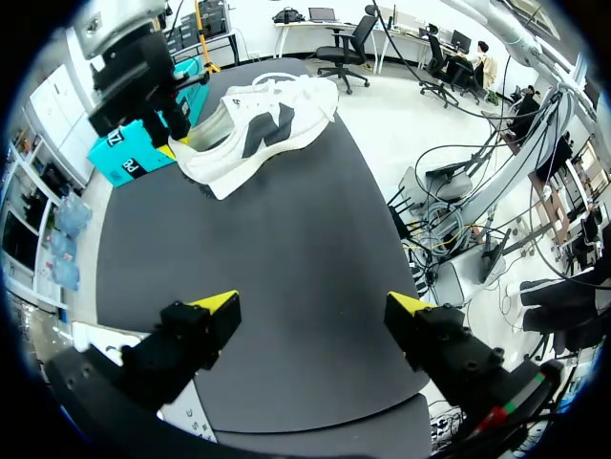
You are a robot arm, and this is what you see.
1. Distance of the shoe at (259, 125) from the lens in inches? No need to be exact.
about 10 inches
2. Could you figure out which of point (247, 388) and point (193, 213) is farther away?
point (193, 213)
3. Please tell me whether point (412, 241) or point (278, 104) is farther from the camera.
point (412, 241)
